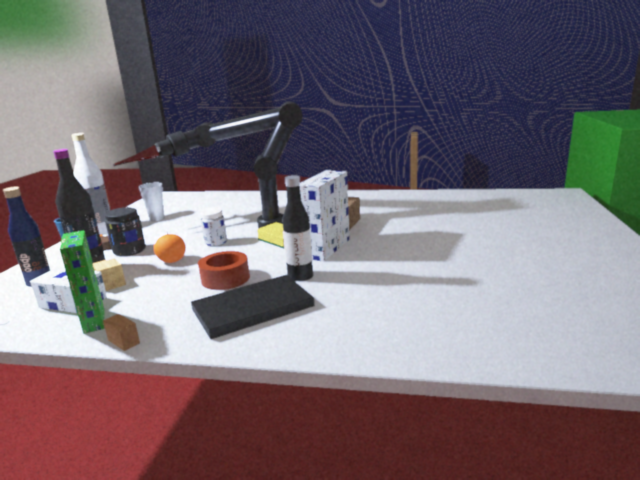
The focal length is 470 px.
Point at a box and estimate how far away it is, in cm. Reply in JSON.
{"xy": [250, 305], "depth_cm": 90.8}
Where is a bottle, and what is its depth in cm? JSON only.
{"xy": [25, 238], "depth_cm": 106.1}
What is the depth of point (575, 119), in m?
1.797
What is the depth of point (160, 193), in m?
1.505
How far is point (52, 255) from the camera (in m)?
1.288
